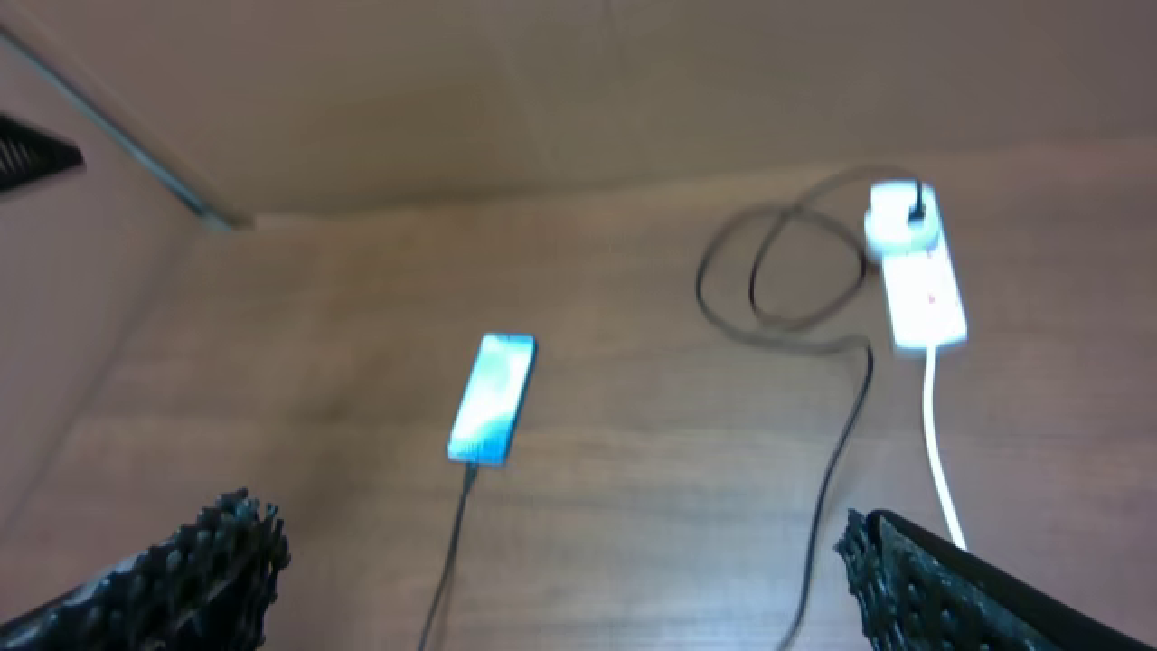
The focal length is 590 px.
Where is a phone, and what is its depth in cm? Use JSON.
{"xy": [489, 409], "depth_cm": 68.4}
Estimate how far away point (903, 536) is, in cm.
8.3
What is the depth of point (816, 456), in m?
0.554
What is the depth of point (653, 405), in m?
0.632
